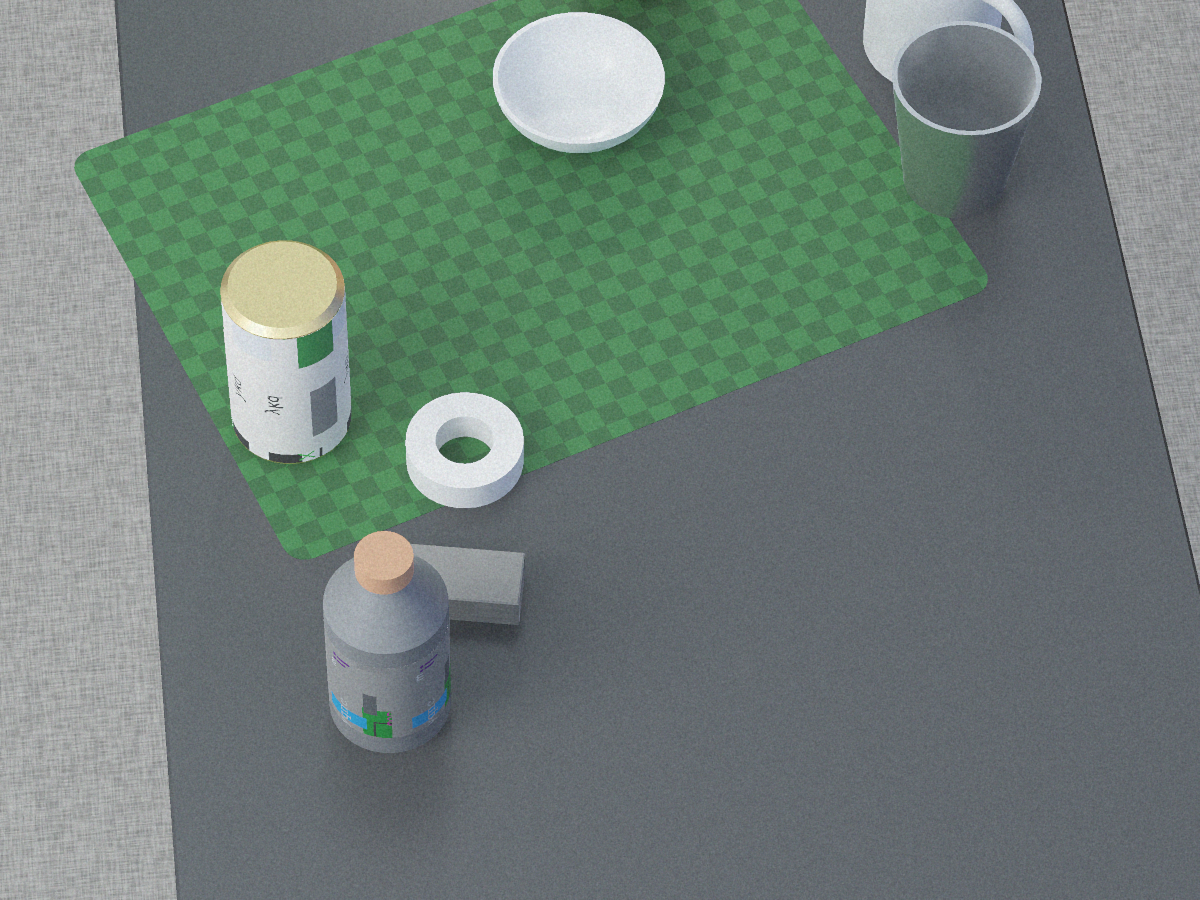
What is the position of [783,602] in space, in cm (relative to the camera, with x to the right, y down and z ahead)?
(9.9, 8.2, 241.7)

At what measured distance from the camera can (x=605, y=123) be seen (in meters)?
2.60

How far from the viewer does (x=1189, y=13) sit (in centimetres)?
372.8

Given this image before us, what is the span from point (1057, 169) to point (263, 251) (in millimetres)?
489

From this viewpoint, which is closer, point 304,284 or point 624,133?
point 304,284

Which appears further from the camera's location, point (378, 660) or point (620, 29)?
point (620, 29)

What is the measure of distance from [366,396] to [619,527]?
165mm

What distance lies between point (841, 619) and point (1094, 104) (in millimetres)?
1341

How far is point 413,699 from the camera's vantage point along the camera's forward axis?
7.615 ft

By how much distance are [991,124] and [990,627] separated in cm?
33.1

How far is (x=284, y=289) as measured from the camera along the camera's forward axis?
93.76 inches

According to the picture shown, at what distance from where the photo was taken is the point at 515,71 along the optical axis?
2610 millimetres

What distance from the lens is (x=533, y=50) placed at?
261.8 cm

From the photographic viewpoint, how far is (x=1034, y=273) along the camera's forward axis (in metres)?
2.55

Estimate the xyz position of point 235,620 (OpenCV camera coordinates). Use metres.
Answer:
(-0.195, 0.091, 2.405)

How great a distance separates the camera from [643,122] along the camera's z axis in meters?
2.57

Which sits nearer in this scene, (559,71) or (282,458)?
(282,458)
